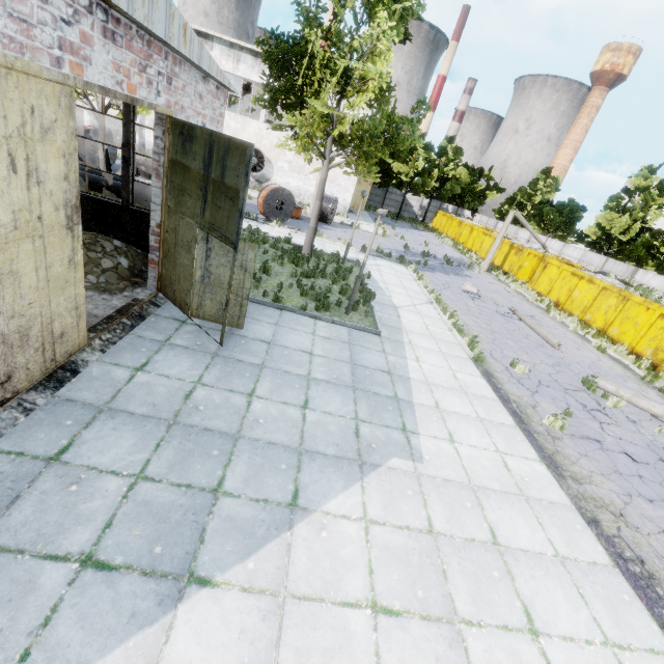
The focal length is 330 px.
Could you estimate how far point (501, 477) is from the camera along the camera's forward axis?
6.03m

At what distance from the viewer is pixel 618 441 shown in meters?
8.37

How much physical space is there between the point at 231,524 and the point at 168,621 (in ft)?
3.39

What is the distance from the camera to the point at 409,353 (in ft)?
31.2

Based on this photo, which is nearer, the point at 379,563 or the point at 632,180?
the point at 379,563

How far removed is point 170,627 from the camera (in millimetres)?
3029

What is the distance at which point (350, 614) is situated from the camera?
3510mm

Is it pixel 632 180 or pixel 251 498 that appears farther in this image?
pixel 632 180

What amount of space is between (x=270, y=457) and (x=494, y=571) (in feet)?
11.1

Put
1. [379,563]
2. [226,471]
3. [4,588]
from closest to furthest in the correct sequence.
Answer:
1. [4,588]
2. [379,563]
3. [226,471]

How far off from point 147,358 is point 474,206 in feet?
184

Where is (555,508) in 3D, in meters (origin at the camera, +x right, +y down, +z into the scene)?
(3.85, 3.05, 5.72)

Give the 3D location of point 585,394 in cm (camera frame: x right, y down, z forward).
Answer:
(802, 198, 1049)

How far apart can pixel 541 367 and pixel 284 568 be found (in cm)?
1104

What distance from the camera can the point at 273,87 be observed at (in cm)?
1086

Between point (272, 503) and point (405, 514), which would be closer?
point (272, 503)

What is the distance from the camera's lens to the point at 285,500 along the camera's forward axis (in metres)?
4.44

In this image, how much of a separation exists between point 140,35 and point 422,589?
8753 millimetres

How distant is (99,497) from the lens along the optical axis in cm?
382

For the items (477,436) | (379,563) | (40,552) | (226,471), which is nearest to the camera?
(40,552)

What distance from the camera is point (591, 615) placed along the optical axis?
13.9 ft

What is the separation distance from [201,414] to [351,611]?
132 inches

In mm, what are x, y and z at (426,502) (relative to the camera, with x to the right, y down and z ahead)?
(1449, 2604, 5066)
